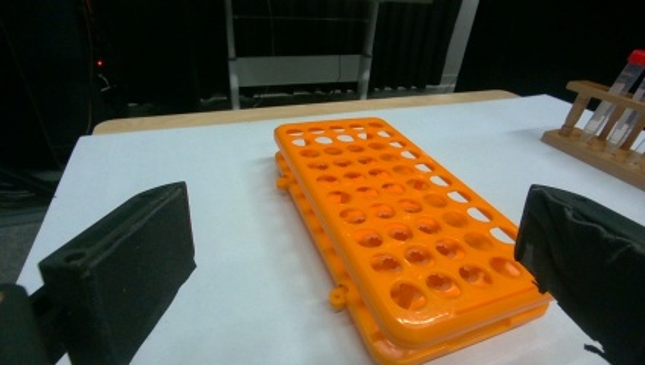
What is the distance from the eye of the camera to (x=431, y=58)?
256.2 centimetres

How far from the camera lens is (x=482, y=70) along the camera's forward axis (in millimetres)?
1461

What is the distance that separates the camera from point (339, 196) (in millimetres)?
247

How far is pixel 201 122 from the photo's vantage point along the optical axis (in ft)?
1.580

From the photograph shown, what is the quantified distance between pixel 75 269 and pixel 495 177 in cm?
40.3

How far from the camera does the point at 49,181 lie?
117.1 centimetres

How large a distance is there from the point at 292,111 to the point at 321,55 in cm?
144.9

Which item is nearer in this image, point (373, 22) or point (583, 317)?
point (583, 317)

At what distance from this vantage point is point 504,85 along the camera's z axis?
1.369 meters

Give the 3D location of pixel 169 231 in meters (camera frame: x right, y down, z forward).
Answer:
(-0.035, 0.011, 0.075)

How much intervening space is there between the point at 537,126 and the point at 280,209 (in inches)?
17.56

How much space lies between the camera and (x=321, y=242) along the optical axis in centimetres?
23.9

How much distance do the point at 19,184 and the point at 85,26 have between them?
0.617 m

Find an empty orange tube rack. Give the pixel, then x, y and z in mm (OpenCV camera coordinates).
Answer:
[396,228], at (49, 31, 220)

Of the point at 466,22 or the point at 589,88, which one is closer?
the point at 589,88

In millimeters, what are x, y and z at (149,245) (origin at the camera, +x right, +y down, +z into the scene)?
(-36, 13, 68)

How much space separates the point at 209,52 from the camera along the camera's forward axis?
1.965 meters

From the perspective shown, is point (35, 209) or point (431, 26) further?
point (431, 26)
